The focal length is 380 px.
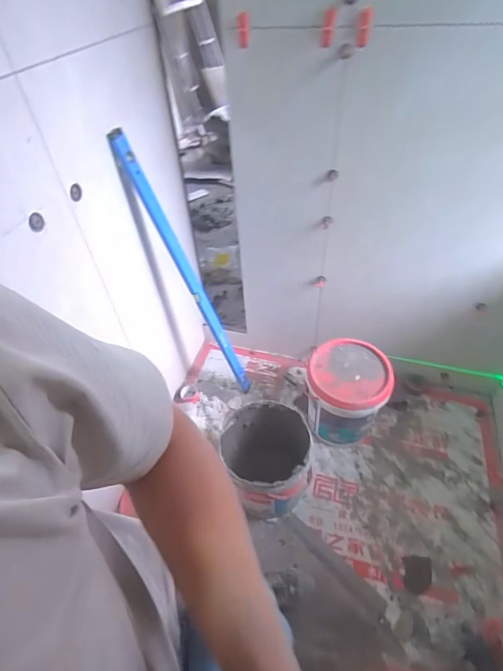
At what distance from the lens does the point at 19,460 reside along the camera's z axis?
6.92 inches

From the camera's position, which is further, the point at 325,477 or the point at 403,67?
the point at 325,477

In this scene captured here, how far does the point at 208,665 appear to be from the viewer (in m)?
0.48

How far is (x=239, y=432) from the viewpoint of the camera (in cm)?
139.5

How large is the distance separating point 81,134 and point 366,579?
161.6 cm

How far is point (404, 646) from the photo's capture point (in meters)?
1.11

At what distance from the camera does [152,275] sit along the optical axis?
1.45 metres

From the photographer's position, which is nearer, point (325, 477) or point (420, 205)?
point (420, 205)

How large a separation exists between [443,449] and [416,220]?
2.934ft

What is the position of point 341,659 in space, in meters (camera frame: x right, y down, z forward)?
(0.268, 0.963, 1.127)

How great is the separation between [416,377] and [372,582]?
849 mm

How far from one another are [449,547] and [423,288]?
3.009 feet

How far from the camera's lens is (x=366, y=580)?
1228 mm

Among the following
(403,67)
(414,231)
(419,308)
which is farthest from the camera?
(419,308)

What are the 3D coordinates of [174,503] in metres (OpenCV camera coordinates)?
(-0.068, 0.148, 0.333)

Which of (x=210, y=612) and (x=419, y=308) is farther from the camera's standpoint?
(x=419, y=308)

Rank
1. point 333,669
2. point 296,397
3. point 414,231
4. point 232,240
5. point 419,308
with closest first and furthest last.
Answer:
1. point 333,669
2. point 414,231
3. point 419,308
4. point 296,397
5. point 232,240

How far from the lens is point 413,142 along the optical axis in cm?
111.0

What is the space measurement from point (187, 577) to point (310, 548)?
117.4 cm

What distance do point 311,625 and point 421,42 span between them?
1634mm

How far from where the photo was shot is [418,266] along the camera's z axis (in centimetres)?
142.3

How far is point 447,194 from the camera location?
3.982ft

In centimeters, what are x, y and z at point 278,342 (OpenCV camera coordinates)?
(13.3, 3.3, 185.5)
